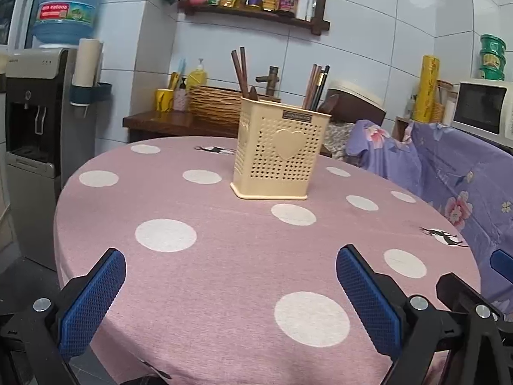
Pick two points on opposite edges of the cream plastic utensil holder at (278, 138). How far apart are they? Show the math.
Real span ≈ 15.6 cm
Edges: (274, 199), (286, 104)
Span in pixels = √((286 - 274)² + (199 - 104)²) = 96 px
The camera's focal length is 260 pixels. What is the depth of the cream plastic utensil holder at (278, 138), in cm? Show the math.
Distance = focal length · real span / span in pixels = 260 · 15.6 / 96 = 42.2 cm
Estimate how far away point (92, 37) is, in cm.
89.0
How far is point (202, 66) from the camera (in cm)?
128.2
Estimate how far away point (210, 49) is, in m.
1.25
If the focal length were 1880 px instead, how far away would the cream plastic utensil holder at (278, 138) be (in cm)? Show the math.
Distance = focal length · real span / span in pixels = 1880 · 15.6 / 96 = 305.5 cm
